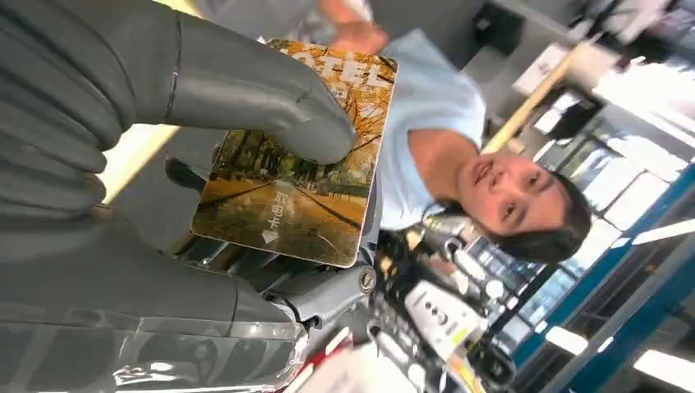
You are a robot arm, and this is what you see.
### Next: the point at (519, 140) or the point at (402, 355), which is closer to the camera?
the point at (402, 355)

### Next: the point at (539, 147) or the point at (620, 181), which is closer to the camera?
the point at (539, 147)

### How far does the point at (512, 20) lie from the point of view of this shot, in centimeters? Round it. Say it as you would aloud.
two hundred thirty-three centimetres

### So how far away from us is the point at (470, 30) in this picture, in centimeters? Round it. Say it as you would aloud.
two hundred forty-five centimetres

